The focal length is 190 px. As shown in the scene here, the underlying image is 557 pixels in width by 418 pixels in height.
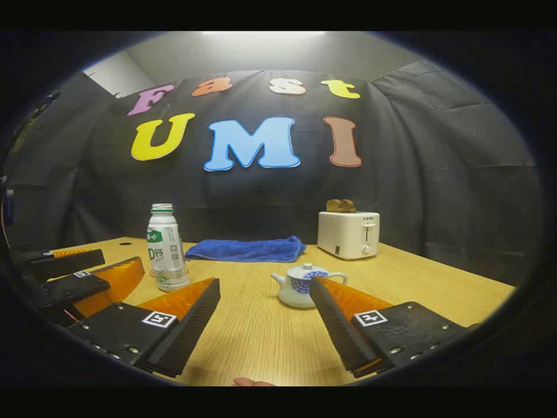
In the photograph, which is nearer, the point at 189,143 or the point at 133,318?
the point at 133,318

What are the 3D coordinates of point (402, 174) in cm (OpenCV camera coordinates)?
(53.0, -16.6, 63.2)

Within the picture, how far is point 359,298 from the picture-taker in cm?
10.1

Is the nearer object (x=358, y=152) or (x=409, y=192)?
(x=409, y=192)

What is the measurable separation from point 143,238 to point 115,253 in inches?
9.75

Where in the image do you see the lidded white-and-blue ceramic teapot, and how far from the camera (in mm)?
(300, 285), 251 mm

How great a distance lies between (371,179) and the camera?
0.712 m

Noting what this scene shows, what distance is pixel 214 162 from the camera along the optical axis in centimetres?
67.8

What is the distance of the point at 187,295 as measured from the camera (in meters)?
0.101

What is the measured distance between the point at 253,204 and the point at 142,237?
1.815 feet

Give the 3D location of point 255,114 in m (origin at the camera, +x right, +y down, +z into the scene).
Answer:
(-0.088, -0.469, 0.693)

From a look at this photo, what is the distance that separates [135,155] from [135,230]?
1.362 ft

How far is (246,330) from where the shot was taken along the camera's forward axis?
0.620 ft

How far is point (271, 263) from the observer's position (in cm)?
48.6

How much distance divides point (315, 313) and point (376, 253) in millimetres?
356

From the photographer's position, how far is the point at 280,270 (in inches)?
16.98

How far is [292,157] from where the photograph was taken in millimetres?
689
